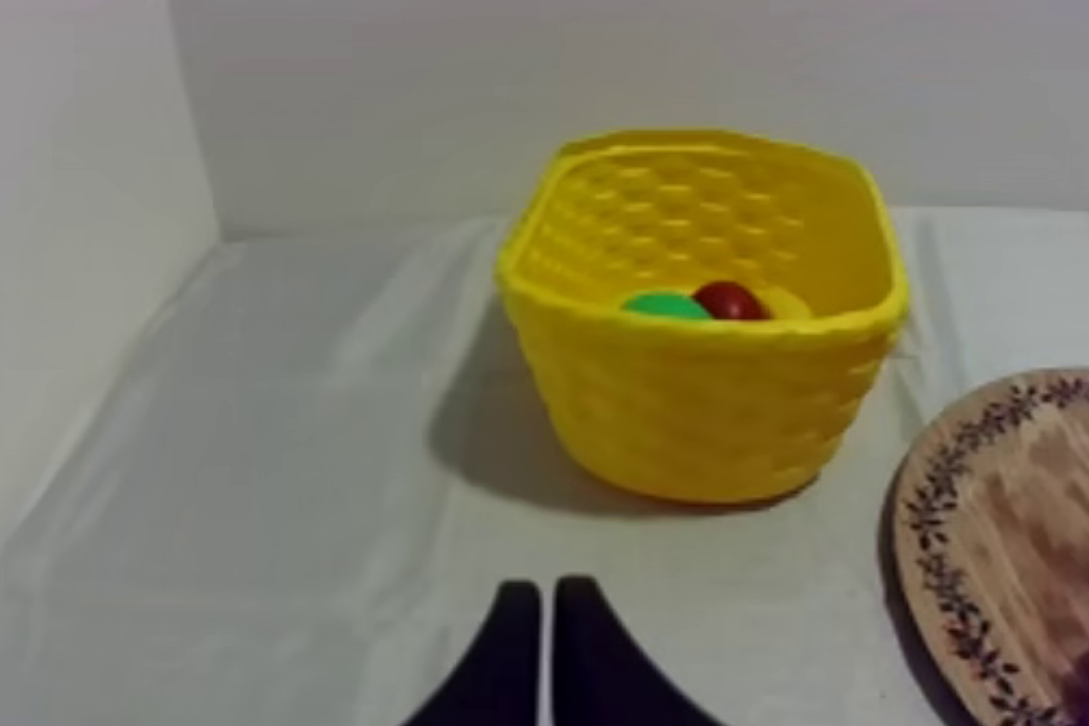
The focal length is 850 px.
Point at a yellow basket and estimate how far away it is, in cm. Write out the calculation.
Position in the image: (701, 407)
Endpoints: (511, 316), (903, 316)
Size in pixels = 903 - 511 = 392 px
Physical size: about 17.7 cm
Depth = focal length * physical size / size in pixels = 850 * 17.7 / 392 = 38.4 cm
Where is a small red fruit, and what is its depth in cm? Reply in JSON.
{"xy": [735, 296], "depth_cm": 48.0}
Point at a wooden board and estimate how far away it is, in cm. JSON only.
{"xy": [1077, 477], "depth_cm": 36.2}
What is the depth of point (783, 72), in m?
0.600
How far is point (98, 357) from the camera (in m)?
0.557
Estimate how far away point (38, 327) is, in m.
0.487
